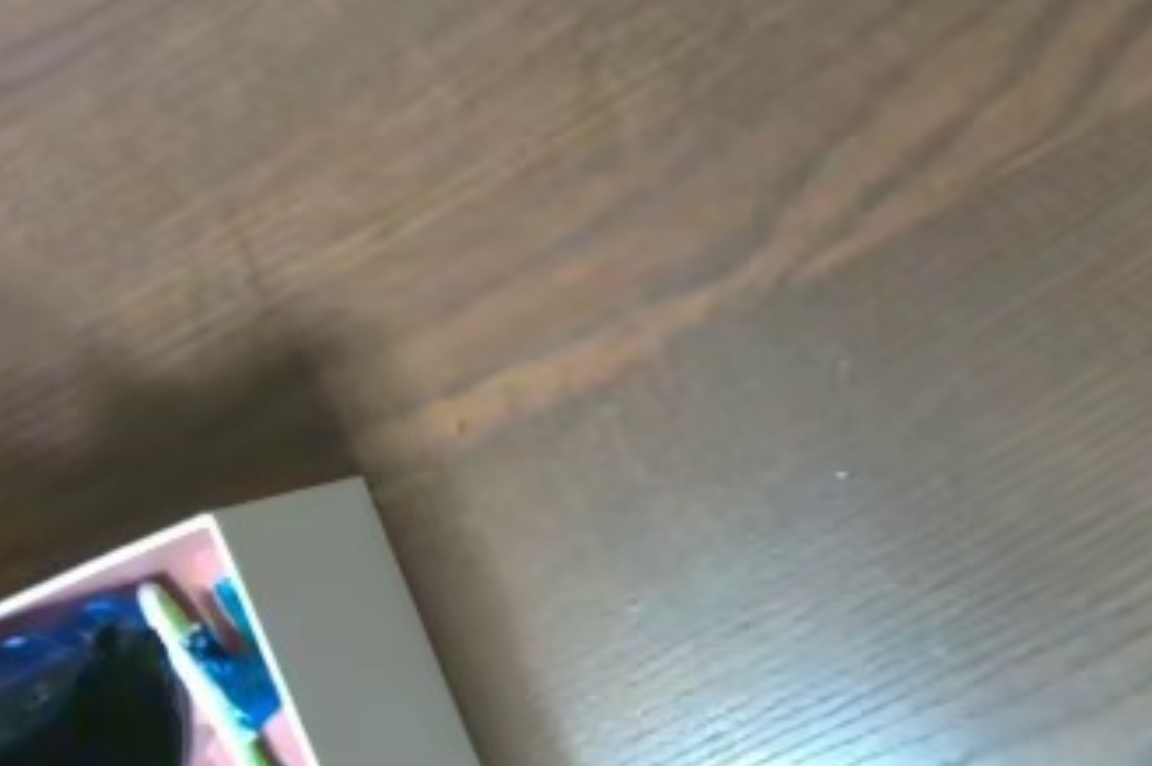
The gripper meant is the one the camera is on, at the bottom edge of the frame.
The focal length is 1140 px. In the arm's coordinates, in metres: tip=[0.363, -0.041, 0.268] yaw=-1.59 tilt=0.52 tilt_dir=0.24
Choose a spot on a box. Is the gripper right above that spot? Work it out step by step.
Box: pixel (365, 736)
Where the gripper would land: (863, 482)
Error right in the image: about -0.143 m
Error up in the image: about -0.073 m
Image right, in the arm's axes = (cos(yaw), sin(yaw)) = (cos(-1.59), sin(-1.59)) = (-0.019, -1.000)
Image up, in the arm's axes = (-sin(yaw), cos(yaw)) = (1.000, -0.019)
Move = error right * image right + error up * image up = -0.143 * (-0.019, -1.000) + (-0.073) * (1.000, -0.019) = (-0.070, 0.144) m
Goal = tip + move = (0.363, -0.041) + (-0.070, 0.144) = (0.293, 0.103) m
Distance to move = sqrt((-0.070)^2 + 0.144^2) = 0.160 m
Lined up (within 0.02 m)? 0.160 >= 0.02, so no
